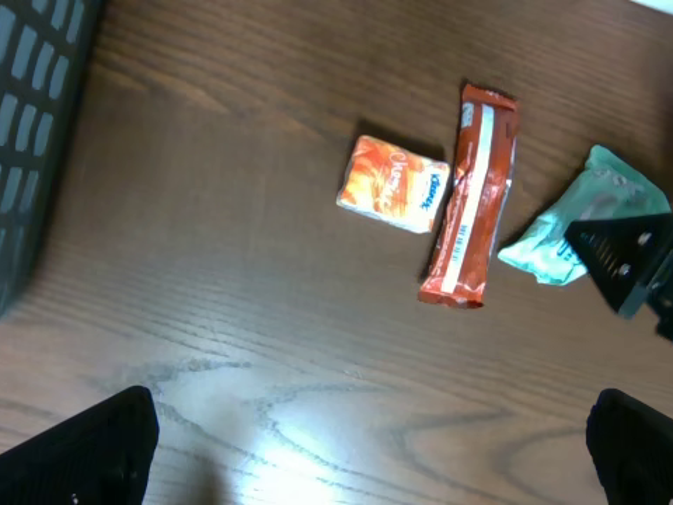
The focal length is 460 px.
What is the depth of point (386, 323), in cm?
37.0
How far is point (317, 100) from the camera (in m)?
0.352
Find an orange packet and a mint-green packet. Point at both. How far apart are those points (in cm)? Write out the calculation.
Orange packet: at (454, 282), depth ≈ 34.9 cm
Mint-green packet: at (610, 194), depth ≈ 36.2 cm
Difference across the image ≈ 14.5 cm
Depth difference = 36.2 − 34.9 = 1.3 cm
Straight-line distance = √(difference across the image² + depth difference²) = √(14.5² + 1.3²) = 14.6 cm
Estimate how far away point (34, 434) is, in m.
0.339
